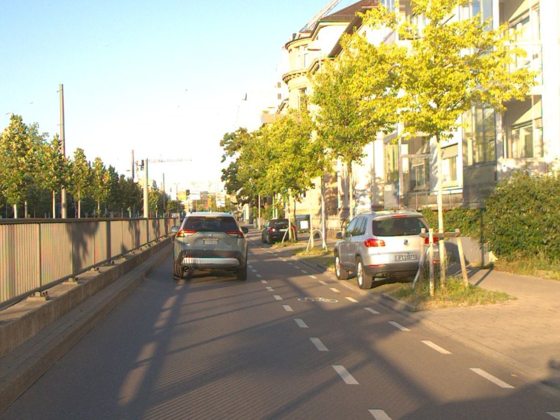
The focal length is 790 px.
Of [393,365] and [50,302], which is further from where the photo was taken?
[50,302]

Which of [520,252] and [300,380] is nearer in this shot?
[300,380]

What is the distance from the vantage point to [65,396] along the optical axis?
6.73 metres

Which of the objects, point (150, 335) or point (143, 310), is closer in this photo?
point (150, 335)

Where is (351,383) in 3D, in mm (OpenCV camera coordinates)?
(669, 1562, 7532)

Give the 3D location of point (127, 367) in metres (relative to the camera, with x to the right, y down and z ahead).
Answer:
(-1.56, 1.54, 8.03)

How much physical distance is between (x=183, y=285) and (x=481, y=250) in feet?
27.7

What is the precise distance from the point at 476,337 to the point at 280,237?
118 feet

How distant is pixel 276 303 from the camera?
14.4 metres

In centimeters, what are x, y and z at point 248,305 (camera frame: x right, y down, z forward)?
(-56, 161, 1398)

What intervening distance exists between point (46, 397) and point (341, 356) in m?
3.59

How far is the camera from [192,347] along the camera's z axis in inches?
368

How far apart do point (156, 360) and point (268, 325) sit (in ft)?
10.6

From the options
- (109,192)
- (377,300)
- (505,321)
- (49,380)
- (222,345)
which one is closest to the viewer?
(49,380)

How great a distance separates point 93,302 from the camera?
12.8 meters

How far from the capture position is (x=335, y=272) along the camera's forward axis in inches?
893

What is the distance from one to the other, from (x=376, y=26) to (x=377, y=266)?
16.2ft

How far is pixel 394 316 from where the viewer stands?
13.1 metres

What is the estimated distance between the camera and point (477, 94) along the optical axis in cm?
1503

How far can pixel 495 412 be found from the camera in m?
6.60

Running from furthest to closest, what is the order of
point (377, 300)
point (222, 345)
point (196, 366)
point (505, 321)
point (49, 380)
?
point (377, 300), point (505, 321), point (222, 345), point (196, 366), point (49, 380)

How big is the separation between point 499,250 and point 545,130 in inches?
140

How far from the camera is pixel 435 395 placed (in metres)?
7.16
